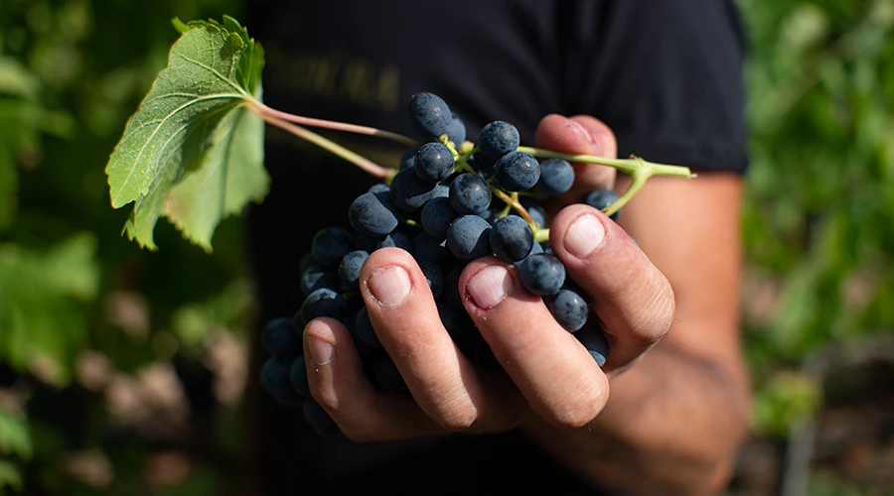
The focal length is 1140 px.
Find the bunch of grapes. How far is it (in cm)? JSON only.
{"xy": [440, 239], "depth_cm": 32.9}
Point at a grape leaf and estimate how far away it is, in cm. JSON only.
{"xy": [195, 136], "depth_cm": 35.1}
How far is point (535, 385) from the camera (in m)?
0.326
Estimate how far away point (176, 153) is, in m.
0.348
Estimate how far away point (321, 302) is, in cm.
33.8
